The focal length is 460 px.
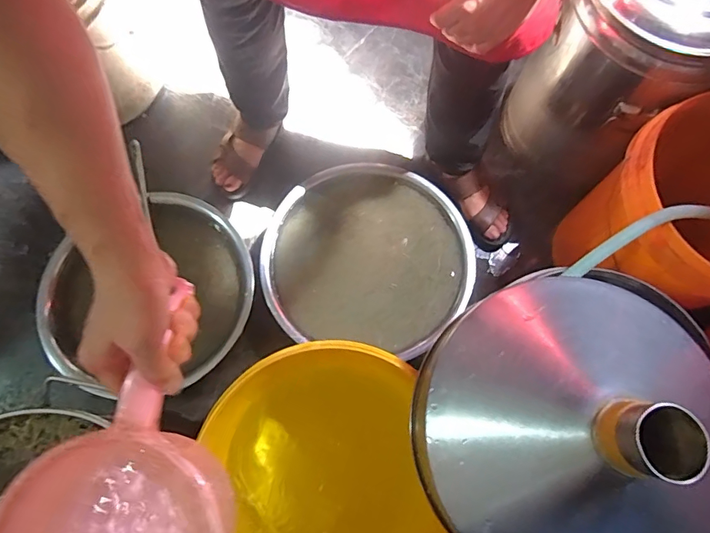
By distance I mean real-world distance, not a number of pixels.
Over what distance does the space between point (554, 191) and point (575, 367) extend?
659mm

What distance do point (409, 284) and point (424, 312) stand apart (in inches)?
2.37

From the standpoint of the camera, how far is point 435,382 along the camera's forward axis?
0.444 meters

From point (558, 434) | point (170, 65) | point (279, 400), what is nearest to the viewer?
point (558, 434)

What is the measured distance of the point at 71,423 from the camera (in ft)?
1.840

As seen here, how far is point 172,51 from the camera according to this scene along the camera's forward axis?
1348 mm

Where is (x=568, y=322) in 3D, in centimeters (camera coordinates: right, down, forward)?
(20.8, 5.5, 44.0)

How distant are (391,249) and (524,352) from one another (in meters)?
0.469

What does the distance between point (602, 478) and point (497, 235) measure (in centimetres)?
61.8

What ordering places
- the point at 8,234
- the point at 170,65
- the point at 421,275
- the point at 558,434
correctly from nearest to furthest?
the point at 558,434 → the point at 421,275 → the point at 8,234 → the point at 170,65

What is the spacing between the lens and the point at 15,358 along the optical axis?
34.69 inches

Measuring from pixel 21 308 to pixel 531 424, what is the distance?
96.8 centimetres

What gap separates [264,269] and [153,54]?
2.947ft

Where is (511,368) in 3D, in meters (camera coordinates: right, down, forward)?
(0.144, 0.093, 0.413)

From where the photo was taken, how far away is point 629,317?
46.4 centimetres

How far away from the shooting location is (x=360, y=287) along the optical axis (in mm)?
857

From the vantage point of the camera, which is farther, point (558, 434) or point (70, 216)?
point (558, 434)

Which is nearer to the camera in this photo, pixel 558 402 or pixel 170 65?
pixel 558 402

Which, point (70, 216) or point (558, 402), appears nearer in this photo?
point (70, 216)

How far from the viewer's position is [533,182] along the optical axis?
99.9cm

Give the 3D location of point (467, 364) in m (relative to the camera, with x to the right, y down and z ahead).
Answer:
(0.108, 0.093, 0.432)

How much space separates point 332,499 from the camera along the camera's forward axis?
611 millimetres

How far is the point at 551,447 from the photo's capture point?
38.2 cm
